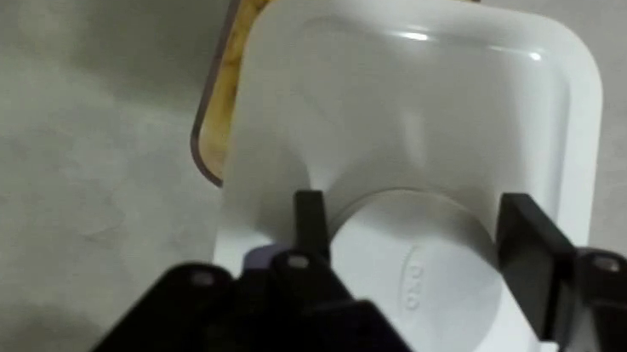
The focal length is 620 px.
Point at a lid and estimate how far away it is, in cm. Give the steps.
Position in the image: (426, 94)
Edge pixels: (230, 146), (590, 205)
Span in pixels = √((590 − 230)² + (205 − 146)²) = 365 px
Actual span ≈ 10.7 cm
Depth = focal length × actual span / span in pixels = 620 × 10.7 / 365 = 18.2 cm
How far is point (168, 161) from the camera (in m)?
0.437
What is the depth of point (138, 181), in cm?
43.9
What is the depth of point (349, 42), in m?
0.174
